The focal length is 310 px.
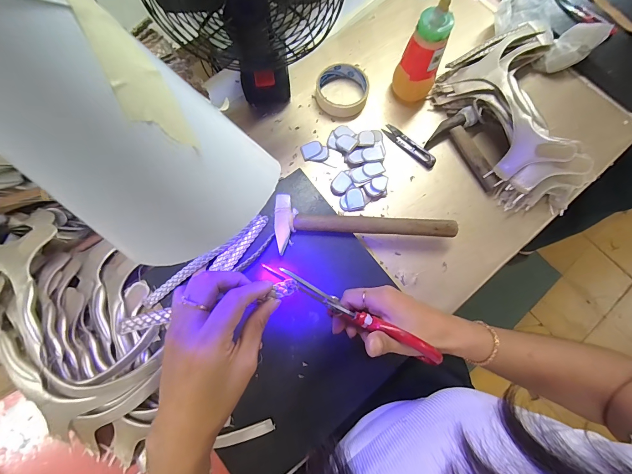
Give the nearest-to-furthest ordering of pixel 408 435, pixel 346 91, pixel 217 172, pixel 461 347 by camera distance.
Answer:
1. pixel 217 172
2. pixel 408 435
3. pixel 461 347
4. pixel 346 91

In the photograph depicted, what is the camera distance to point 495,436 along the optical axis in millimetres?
220

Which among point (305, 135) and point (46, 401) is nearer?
point (46, 401)

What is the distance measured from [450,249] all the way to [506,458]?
11.58 inches

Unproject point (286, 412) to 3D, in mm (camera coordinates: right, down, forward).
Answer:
(-37, 216, 378)

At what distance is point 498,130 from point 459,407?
0.411 metres

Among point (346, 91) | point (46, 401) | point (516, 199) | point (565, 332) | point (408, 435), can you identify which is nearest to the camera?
point (408, 435)

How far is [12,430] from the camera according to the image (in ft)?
1.284

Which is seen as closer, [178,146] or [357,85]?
[178,146]

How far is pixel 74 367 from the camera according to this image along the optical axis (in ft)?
1.184

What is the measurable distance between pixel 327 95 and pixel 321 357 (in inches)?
16.12

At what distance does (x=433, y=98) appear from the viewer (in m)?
0.510

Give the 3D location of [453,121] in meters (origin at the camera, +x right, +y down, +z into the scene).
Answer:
(0.215, -0.181, 0.481)

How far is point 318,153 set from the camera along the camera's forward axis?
483 mm

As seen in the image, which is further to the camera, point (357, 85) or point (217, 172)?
point (357, 85)

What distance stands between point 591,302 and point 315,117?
1.272 meters

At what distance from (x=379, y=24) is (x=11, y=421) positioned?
2.675 feet

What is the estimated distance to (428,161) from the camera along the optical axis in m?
0.480

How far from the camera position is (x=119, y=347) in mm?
390

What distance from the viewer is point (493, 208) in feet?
1.537

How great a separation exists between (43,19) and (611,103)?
2.418 feet

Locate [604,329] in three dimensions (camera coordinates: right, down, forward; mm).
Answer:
(1039, 333, 1106)

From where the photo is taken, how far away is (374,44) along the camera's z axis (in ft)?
1.796
